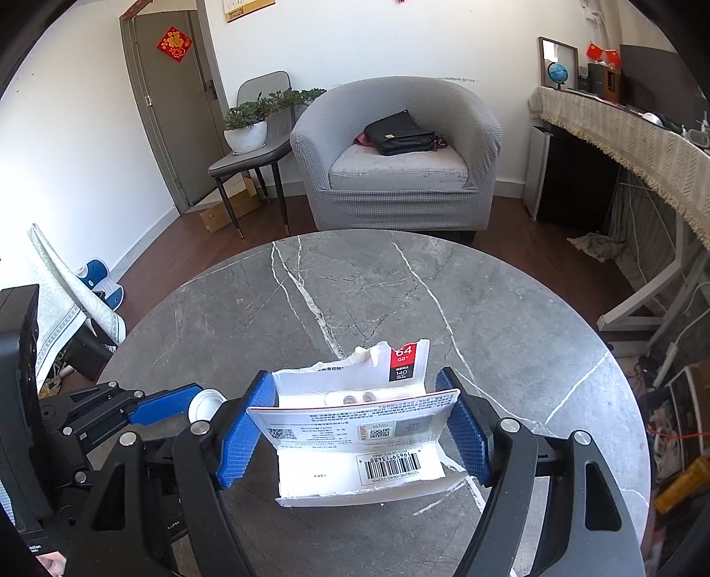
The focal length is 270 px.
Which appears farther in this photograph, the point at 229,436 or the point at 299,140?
the point at 299,140

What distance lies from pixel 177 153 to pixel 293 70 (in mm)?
1348

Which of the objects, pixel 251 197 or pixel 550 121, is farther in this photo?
pixel 251 197

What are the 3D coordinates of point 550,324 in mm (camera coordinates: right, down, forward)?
(150, 19, 168)

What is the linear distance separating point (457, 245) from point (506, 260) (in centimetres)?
88.8

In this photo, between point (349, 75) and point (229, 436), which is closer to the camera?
point (229, 436)

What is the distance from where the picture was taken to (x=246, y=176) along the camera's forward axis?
1594 mm

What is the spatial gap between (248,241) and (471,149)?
113.4cm

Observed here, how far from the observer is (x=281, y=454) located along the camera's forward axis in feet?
0.332

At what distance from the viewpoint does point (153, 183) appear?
5.226ft

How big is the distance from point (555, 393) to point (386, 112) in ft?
4.315

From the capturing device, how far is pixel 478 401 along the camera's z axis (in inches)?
3.36

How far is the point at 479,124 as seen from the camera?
0.646 m

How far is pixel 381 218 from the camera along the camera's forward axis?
0.961 metres

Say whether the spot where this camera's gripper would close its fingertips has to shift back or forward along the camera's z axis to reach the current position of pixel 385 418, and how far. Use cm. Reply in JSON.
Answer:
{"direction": "back", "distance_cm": 3.9}

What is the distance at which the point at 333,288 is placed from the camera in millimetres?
227

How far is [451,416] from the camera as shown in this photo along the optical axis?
0.302 ft

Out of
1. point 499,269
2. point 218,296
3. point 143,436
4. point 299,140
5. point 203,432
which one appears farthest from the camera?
point 299,140

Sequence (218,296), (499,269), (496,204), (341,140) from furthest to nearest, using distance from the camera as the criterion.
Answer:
(496,204) > (341,140) > (218,296) > (499,269)

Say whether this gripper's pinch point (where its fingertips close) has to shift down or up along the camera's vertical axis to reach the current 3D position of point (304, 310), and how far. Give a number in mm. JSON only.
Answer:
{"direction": "up", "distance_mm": 28}

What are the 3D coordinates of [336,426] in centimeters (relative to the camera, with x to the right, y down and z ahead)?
(-0.7, 4.6, 9.1)

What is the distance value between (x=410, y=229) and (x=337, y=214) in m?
0.274

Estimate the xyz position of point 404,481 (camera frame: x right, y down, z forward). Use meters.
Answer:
(0.020, 0.073, 0.090)

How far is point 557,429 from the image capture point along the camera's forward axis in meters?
0.116

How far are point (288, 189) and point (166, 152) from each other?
4.025 feet

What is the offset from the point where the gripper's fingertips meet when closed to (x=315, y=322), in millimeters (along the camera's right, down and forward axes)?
(-31, -19, 76)

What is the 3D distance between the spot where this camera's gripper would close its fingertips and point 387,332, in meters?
0.065
